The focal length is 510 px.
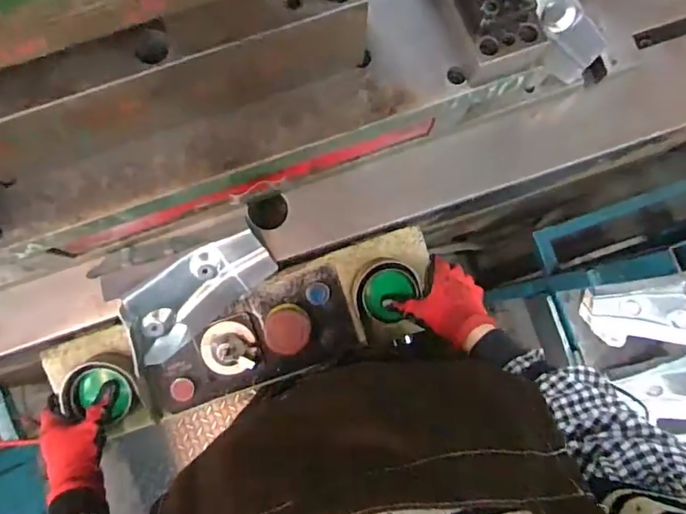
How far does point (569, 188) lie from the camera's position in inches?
55.42

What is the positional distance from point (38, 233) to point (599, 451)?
52.9 cm

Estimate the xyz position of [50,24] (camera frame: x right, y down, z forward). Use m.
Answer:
(-0.151, -0.120, 0.262)

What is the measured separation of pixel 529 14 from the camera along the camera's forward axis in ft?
1.56

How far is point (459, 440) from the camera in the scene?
29.8 cm

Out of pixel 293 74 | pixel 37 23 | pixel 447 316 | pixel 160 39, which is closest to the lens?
pixel 37 23

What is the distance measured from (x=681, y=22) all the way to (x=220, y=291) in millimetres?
693

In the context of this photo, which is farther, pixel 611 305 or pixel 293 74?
pixel 611 305

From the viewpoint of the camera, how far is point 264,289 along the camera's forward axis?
0.64 metres

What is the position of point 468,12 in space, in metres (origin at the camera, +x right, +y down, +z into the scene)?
(0.114, -0.224, 0.462)

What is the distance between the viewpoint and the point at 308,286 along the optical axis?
647 millimetres

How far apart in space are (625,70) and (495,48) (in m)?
0.27

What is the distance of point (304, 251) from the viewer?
0.63m

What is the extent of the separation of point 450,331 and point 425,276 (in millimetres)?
116

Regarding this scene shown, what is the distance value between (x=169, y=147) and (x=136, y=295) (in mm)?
187

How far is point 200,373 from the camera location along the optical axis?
642mm

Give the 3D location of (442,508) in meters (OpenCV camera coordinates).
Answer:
(0.050, 0.125, 0.252)

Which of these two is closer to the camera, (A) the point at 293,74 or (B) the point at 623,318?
(A) the point at 293,74

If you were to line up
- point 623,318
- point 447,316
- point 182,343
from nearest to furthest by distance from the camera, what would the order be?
1. point 447,316
2. point 182,343
3. point 623,318

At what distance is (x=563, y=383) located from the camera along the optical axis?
45.3 centimetres

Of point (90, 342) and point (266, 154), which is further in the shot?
point (90, 342)

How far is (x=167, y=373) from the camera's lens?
2.091 feet

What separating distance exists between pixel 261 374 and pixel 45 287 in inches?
11.22
